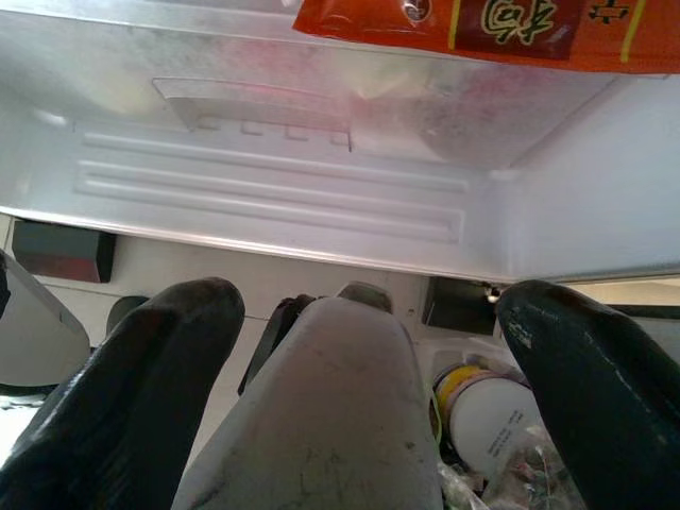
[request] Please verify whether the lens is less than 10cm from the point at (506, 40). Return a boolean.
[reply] False
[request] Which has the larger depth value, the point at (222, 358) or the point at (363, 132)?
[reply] The point at (363, 132)
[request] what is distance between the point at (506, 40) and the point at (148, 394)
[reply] 17.4cm
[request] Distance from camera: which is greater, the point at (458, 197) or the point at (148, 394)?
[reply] The point at (458, 197)
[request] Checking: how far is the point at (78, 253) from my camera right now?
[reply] 55.7cm
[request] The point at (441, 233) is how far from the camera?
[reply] 47.6cm
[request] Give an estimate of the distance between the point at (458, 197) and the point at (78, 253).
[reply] 48.0cm
